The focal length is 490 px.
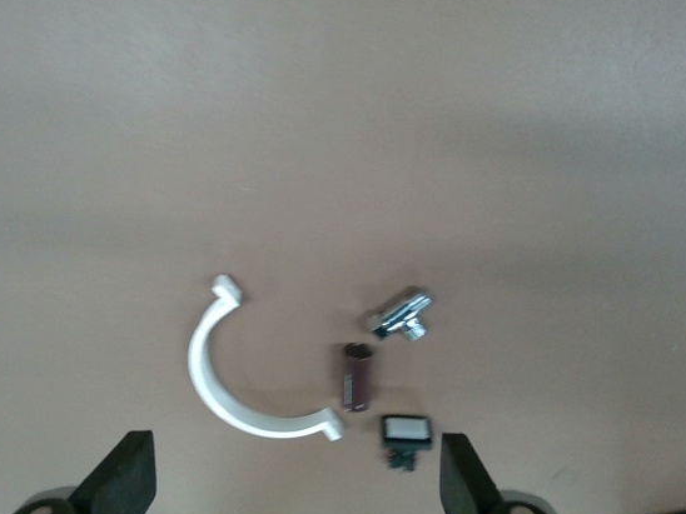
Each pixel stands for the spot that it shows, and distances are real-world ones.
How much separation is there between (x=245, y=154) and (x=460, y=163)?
181mm

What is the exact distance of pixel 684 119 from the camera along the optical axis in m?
0.398

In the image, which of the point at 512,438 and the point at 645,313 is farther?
the point at 512,438

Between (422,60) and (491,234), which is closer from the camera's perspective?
(422,60)

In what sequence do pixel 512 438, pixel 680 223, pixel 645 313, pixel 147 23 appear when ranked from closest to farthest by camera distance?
1. pixel 147 23
2. pixel 680 223
3. pixel 645 313
4. pixel 512 438

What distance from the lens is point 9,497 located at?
550 mm

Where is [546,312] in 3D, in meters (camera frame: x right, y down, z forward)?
(0.190, 0.052, 0.456)

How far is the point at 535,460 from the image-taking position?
51.2 cm

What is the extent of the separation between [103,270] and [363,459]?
1.086ft

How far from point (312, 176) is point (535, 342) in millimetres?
263

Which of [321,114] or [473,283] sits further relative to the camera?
[473,283]

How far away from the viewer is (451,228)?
43.2 centimetres

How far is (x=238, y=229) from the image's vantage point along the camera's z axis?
17.18 inches

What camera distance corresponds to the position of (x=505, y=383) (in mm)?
482

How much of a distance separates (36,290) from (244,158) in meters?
0.249

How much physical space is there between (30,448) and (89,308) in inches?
8.07

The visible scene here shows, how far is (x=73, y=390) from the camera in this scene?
0.498 meters

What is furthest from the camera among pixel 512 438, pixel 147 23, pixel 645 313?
pixel 512 438

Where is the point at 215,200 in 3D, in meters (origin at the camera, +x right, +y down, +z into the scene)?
(-0.112, -0.050, 0.428)

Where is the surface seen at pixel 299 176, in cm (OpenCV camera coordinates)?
(-3.7, -6.9, 42.0)

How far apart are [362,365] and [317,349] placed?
0.050m

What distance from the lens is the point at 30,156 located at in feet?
1.374

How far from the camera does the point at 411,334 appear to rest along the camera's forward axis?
17.63 inches
